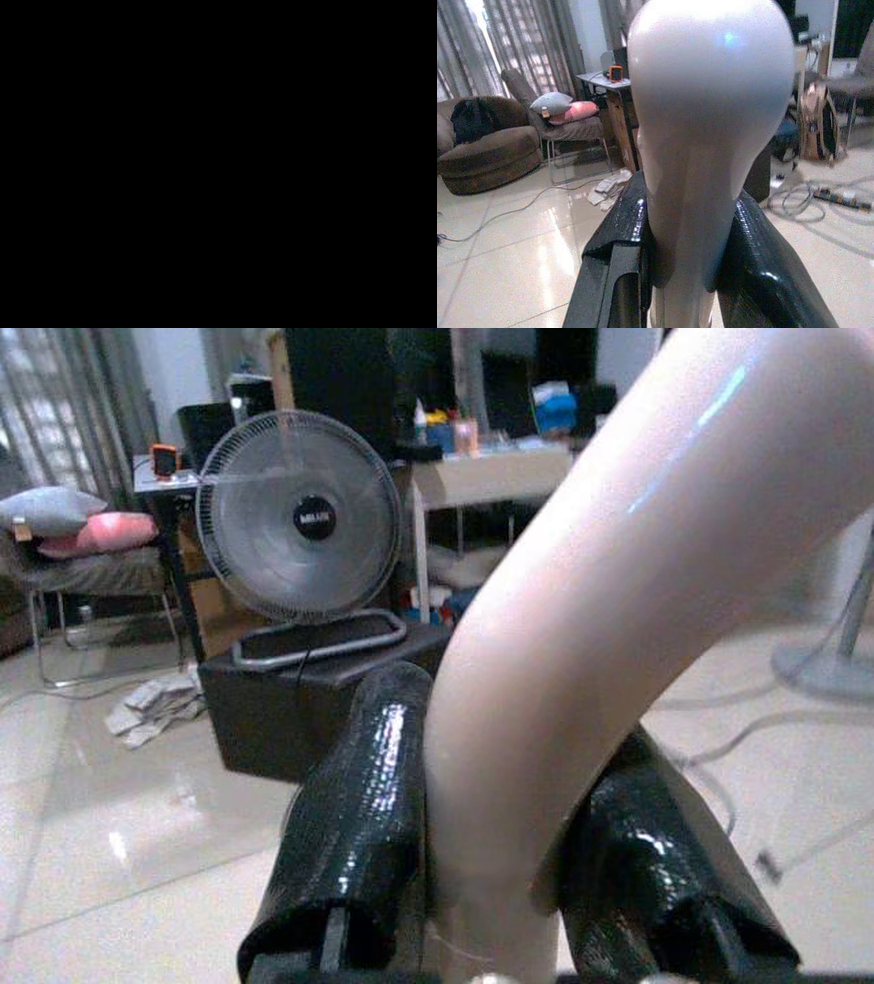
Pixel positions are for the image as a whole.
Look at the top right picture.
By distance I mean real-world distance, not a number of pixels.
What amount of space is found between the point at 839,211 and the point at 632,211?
1.404m

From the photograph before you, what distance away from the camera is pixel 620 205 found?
0.238 ft

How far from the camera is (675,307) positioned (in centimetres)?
7.8

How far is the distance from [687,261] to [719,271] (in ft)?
0.039

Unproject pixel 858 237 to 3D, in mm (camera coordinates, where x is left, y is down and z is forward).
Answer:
(-762, 283, 1059)

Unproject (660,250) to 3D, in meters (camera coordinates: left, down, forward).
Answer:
(-0.001, 0.020, 0.065)

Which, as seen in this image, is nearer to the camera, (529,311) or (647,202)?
(647,202)

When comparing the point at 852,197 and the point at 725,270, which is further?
the point at 852,197

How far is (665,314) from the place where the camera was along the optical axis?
81 mm

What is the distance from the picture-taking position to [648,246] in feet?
0.210

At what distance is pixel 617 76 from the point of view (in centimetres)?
140.3

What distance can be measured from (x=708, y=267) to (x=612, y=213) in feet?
0.092

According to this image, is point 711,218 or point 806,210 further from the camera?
point 806,210

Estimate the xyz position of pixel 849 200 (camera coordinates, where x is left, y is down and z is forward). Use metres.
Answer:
(-0.853, 0.164, 1.240)

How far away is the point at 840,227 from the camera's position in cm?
112.0

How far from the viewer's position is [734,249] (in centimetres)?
6.5

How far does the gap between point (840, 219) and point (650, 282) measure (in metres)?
1.357

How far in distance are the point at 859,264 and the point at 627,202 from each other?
3.867 feet

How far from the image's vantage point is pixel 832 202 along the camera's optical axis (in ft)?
4.153

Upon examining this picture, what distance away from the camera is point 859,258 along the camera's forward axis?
98.0 centimetres
